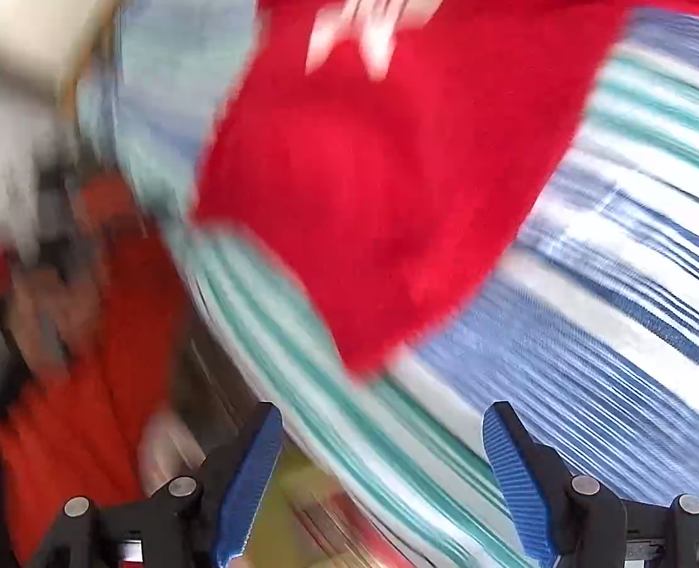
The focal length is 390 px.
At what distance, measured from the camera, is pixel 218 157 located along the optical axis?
0.385m

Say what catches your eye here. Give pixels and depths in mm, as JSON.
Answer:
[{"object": "sweater", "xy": [411, 145], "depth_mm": 215}]

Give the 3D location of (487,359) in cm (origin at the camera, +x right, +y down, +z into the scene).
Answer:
(6.1, 3.3, 16.2)

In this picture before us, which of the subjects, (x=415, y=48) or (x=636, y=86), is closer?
(x=636, y=86)

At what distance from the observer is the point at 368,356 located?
0.670 ft

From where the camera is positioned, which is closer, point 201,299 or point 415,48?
point 415,48

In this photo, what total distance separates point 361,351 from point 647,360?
0.142m

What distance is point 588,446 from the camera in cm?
12.4

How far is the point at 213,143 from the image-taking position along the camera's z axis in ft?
1.325

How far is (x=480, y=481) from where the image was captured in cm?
14.7

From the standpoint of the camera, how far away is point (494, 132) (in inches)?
7.16

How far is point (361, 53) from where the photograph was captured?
10.74 inches

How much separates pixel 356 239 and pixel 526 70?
0.140 metres

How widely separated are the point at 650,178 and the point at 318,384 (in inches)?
8.06

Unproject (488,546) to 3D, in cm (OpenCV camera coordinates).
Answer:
(6.0, 11.5, 13.5)

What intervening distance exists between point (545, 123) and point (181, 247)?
1.209 ft

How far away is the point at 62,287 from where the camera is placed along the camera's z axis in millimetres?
296

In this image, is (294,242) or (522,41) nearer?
(522,41)
